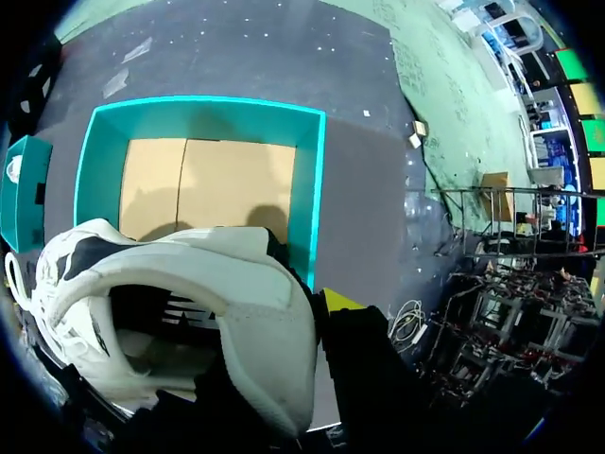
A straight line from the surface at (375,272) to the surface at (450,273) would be 73.1 inches long.
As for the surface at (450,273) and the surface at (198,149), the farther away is the surface at (450,273).
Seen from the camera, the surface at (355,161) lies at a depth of 16.1 inches.
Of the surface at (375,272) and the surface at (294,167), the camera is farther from the surface at (375,272).
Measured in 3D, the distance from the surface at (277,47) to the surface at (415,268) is 81.4 inches.
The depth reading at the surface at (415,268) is 57.9 inches.
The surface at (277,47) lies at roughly 42.6 inches from the camera.
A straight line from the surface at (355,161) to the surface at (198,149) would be 12.4 inches long.
